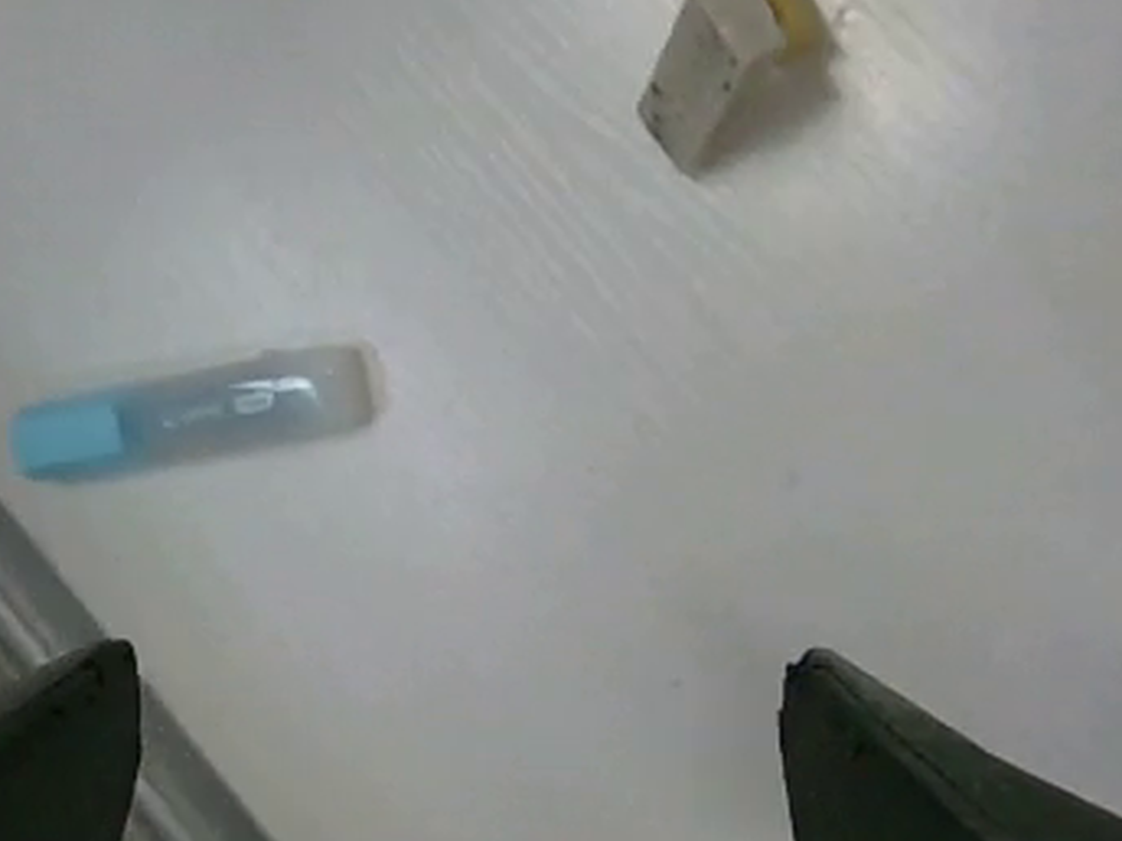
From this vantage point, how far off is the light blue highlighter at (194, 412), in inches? approx. 14.3 in
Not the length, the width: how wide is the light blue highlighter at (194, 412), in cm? approx. 2.4 cm
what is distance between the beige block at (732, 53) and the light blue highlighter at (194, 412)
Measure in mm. approx. 182 mm
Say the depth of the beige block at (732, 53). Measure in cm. approx. 25.8 cm
